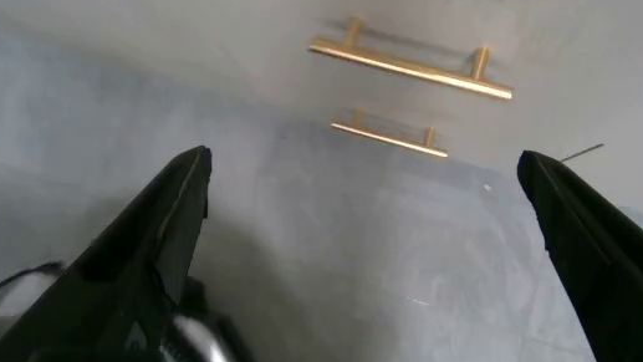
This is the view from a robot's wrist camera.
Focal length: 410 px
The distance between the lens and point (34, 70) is 761 millimeters.
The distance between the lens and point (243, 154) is 699 millimeters.
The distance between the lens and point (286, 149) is 689 millimeters.
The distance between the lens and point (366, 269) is 660 millimeters.
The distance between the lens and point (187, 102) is 721 millimeters.
